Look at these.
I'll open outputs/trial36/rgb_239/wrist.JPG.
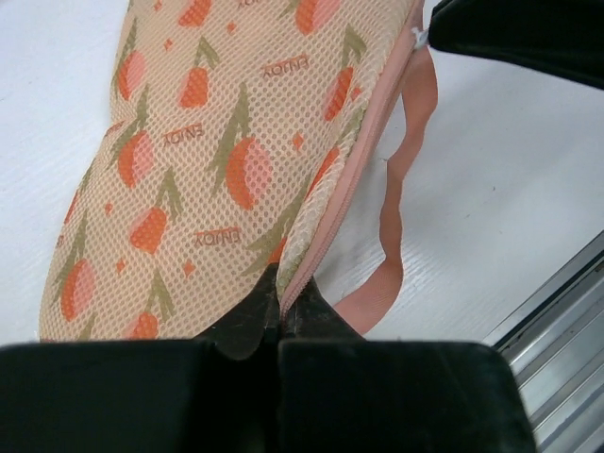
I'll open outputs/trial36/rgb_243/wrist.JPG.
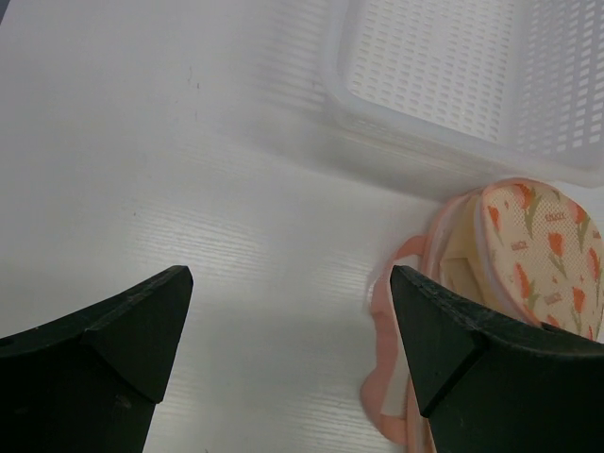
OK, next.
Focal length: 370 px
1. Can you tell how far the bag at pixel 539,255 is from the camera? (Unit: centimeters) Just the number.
33.5
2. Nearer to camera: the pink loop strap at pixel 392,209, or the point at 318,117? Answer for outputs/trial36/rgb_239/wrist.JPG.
point at 318,117
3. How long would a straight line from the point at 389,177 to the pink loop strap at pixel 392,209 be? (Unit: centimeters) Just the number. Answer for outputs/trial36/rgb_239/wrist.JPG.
2.3
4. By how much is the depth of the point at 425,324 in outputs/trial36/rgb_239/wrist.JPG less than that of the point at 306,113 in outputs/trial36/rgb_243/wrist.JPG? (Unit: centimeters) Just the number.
10.5
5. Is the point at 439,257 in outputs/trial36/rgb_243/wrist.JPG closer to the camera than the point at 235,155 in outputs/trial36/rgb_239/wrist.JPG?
Nope.
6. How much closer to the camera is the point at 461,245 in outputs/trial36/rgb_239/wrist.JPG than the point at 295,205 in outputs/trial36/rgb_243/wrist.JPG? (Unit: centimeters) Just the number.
8.1
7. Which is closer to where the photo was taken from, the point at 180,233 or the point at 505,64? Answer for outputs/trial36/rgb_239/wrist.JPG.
point at 180,233
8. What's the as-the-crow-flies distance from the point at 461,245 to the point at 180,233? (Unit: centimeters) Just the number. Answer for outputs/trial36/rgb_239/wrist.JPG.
19.1
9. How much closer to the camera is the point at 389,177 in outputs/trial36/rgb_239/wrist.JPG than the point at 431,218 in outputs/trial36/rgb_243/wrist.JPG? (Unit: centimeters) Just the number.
10.9
